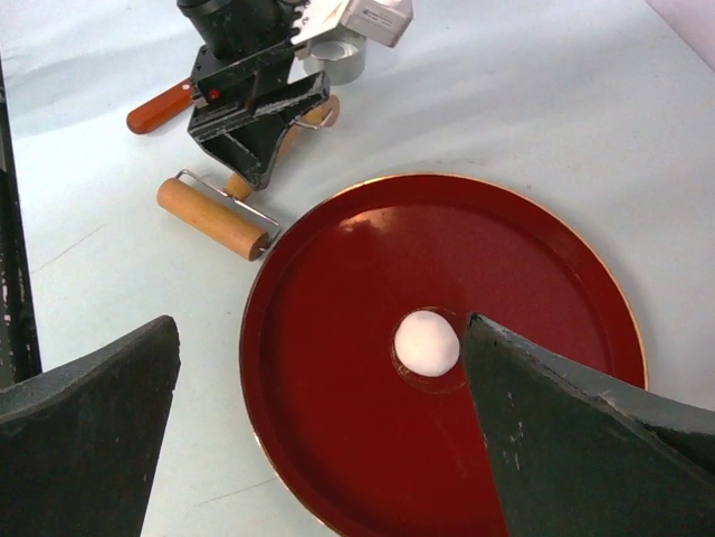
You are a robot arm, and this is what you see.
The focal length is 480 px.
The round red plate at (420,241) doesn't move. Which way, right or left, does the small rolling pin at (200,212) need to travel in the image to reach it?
right
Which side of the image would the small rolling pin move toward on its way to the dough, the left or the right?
right
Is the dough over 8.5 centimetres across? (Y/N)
N
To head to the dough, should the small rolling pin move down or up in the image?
down
